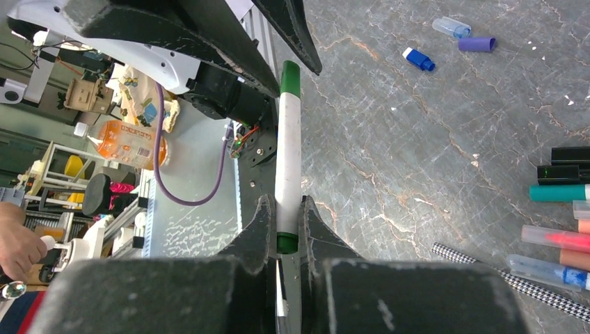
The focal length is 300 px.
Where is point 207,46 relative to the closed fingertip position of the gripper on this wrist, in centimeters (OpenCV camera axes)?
(-4.1, -7.7, 0.0)

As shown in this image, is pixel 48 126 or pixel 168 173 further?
pixel 48 126

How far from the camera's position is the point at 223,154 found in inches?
22.24

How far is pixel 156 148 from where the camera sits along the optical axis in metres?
0.434

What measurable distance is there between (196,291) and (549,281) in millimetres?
263

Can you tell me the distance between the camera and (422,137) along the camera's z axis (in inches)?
12.15

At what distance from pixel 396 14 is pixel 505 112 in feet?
0.642

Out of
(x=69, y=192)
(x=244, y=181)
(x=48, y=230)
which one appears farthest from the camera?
(x=69, y=192)

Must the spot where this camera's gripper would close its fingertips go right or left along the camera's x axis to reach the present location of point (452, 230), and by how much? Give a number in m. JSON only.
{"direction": "right", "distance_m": 0.142}

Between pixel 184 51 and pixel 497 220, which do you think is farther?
pixel 497 220

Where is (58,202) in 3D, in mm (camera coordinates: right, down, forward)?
(-2585, 383, 3281)

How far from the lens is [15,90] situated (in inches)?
26.72

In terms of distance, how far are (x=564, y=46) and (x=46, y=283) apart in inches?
48.07

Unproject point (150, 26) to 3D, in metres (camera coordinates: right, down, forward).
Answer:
(-0.059, -0.059, 0.124)

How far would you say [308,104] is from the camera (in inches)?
17.71

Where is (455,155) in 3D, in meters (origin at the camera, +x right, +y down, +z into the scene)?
(0.152, -0.012, 0.281)

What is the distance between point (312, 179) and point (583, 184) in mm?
262

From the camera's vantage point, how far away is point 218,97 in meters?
0.421

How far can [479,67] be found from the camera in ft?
0.941

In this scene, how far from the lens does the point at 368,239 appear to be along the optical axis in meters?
0.320

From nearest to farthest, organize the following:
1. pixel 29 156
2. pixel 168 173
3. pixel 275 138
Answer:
pixel 275 138 < pixel 168 173 < pixel 29 156

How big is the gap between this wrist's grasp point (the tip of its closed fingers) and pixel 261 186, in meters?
0.321

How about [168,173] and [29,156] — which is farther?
[29,156]

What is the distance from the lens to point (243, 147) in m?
0.534

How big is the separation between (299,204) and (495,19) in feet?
0.972

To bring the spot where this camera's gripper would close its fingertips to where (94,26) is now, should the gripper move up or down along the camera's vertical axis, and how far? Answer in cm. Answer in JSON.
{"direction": "up", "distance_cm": 6.8}

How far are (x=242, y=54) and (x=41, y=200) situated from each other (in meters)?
3.970
